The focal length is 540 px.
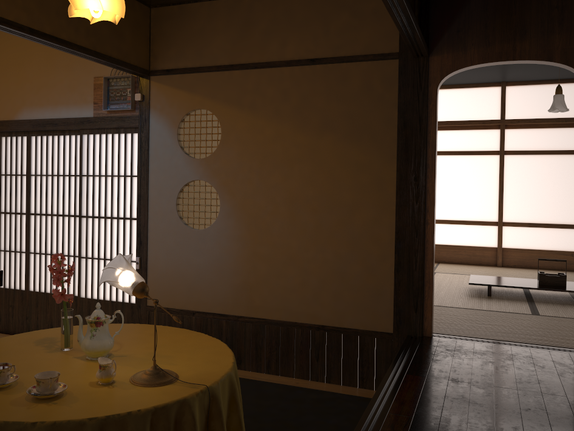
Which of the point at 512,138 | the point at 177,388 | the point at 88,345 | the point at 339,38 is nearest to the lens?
the point at 177,388

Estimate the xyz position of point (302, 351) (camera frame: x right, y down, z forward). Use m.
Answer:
(0.12, 1.05, 4.24)

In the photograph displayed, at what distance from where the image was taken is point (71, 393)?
6.75ft

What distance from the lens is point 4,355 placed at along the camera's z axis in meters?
2.48

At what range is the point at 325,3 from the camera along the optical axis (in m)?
4.07

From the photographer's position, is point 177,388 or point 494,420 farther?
point 494,420

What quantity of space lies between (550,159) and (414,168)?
8731mm

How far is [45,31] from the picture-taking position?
3.53 metres

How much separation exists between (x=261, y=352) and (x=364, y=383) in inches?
33.2

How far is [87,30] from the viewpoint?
3.90m

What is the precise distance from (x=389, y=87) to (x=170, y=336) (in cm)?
235

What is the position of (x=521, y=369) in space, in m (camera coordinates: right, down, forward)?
(1.39, 0.91, 3.24)

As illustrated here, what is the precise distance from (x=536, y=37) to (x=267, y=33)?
6.42ft

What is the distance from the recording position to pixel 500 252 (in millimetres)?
7611

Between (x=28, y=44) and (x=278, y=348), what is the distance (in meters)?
3.71

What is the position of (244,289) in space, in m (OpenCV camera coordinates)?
(-0.35, 0.60, 4.40)

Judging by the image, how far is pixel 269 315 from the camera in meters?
4.33

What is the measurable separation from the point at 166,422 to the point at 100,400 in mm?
256

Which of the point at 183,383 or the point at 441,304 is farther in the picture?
the point at 441,304

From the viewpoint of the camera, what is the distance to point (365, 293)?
405cm

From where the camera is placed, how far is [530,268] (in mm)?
7537

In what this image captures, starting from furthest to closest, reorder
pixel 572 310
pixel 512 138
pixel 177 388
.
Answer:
pixel 512 138 > pixel 572 310 > pixel 177 388

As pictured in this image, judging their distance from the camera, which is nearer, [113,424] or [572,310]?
[113,424]
